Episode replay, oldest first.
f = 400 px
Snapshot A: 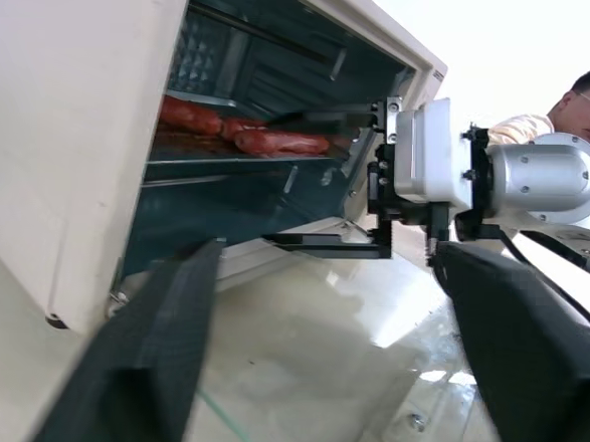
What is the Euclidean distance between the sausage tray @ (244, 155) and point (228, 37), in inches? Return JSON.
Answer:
{"result_in": 8.7}
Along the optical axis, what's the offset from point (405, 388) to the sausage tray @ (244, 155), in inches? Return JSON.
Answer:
{"result_in": 2.3}
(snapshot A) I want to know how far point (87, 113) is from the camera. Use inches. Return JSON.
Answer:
{"result_in": 5.6}
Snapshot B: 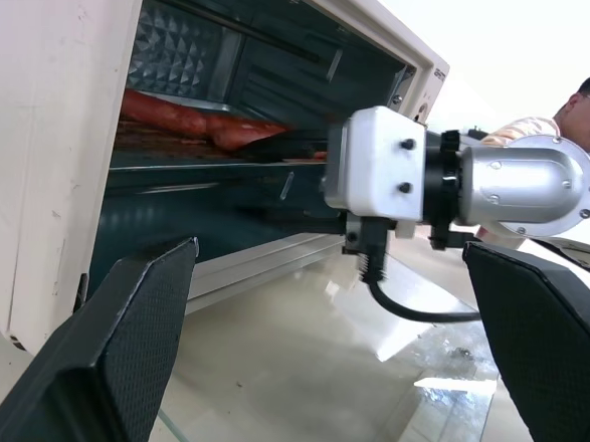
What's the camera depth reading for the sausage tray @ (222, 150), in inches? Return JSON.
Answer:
{"result_in": 11.4}
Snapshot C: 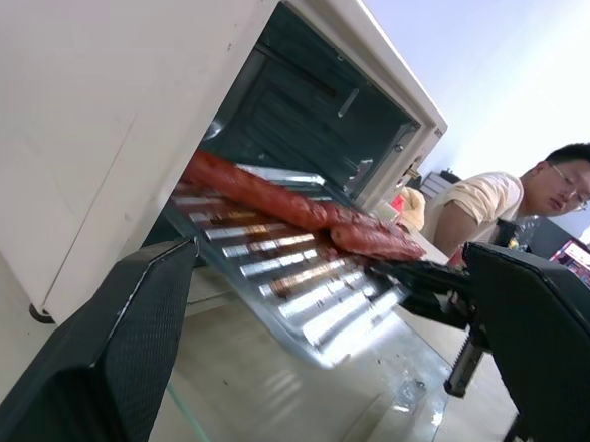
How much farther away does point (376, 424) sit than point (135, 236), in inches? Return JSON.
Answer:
{"result_in": 4.1}
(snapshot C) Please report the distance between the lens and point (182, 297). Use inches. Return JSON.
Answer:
{"result_in": 3.6}
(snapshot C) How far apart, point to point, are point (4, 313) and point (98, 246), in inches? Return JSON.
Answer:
{"result_in": 2.6}
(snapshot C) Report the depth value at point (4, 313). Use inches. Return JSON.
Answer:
{"result_in": 7.1}
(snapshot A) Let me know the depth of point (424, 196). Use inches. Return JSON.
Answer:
{"result_in": 8.5}
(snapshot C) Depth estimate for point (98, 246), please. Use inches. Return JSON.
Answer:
{"result_in": 6.3}
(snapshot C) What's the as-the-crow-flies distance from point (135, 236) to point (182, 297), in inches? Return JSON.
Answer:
{"result_in": 3.0}
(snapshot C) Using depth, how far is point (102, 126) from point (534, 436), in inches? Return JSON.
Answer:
{"result_in": 6.4}
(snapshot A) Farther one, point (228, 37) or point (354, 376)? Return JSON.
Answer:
{"result": "point (228, 37)"}
